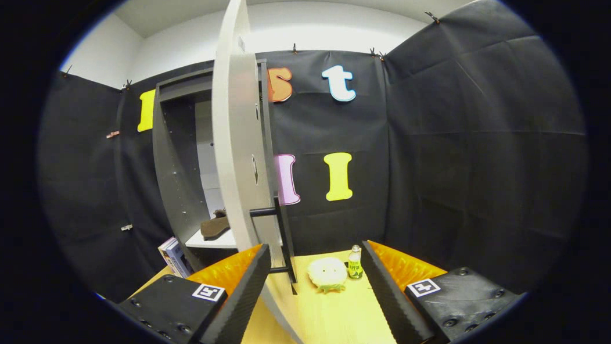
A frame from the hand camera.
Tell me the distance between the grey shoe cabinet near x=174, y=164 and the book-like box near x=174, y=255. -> Around 457 millimetres.
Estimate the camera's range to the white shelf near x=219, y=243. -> 538 millimetres, roughly.
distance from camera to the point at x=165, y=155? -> Around 491 millimetres.
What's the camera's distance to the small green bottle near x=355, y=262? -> About 655 millimetres.
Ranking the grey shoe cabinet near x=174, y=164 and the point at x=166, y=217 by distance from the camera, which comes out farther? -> That's the point at x=166, y=217.
